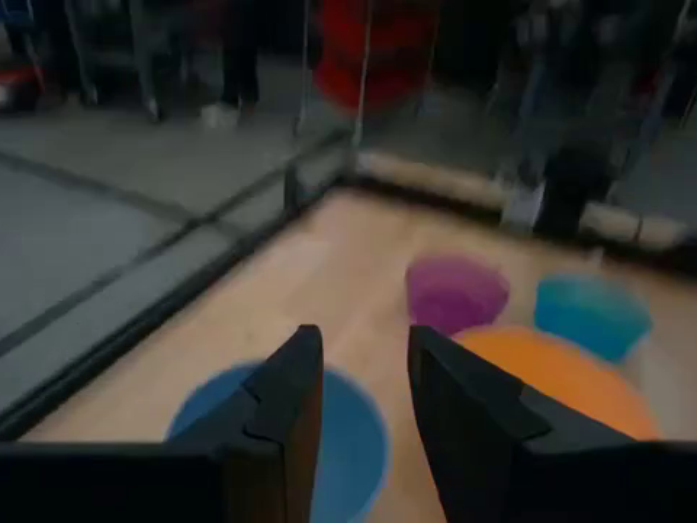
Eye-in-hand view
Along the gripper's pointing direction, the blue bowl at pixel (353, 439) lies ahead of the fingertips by 19.5 centimeters.
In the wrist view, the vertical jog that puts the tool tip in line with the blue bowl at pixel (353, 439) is 19.1 centimeters down.
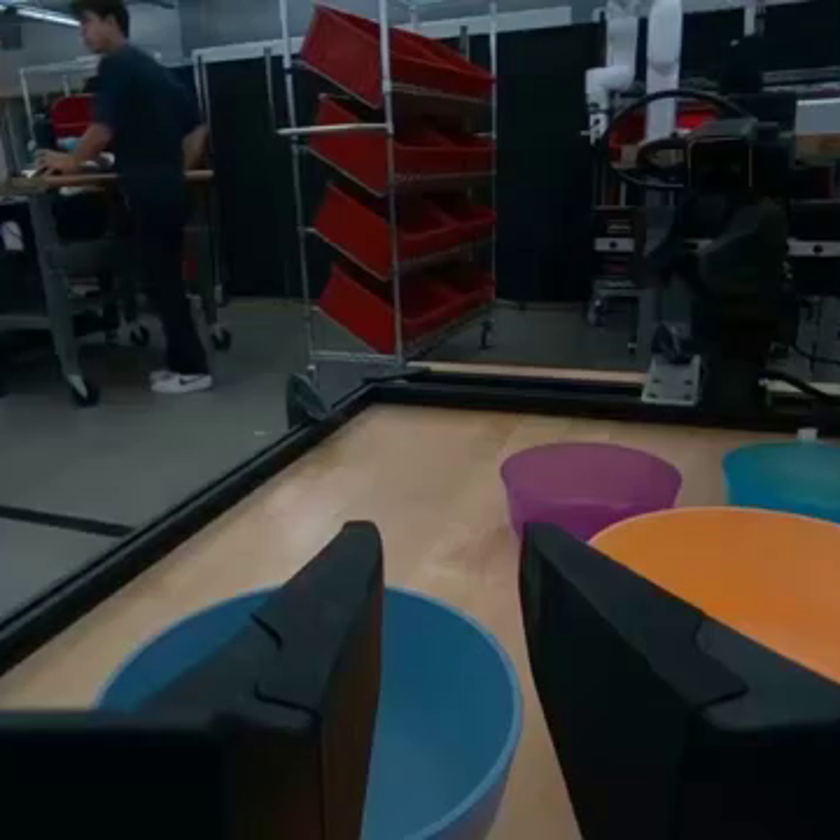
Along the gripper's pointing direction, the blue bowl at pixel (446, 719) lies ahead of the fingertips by 15.3 centimeters.
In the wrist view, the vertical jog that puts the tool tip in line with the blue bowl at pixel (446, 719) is 16.2 centimeters down.
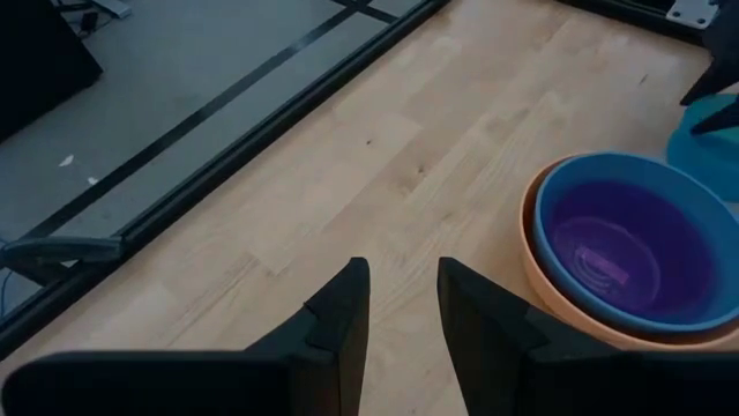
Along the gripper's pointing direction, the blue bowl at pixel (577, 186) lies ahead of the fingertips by 23.1 centimeters.
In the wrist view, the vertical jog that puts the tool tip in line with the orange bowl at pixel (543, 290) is 9.6 centimeters down.
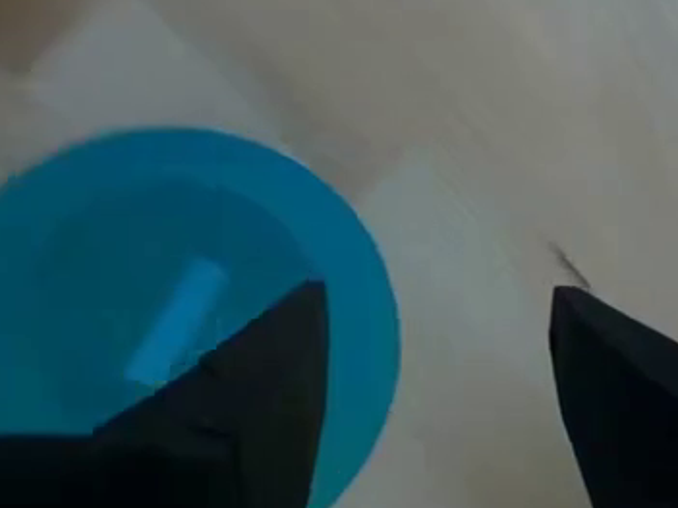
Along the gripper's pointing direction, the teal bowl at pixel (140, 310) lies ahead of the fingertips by 7.8 centimeters.
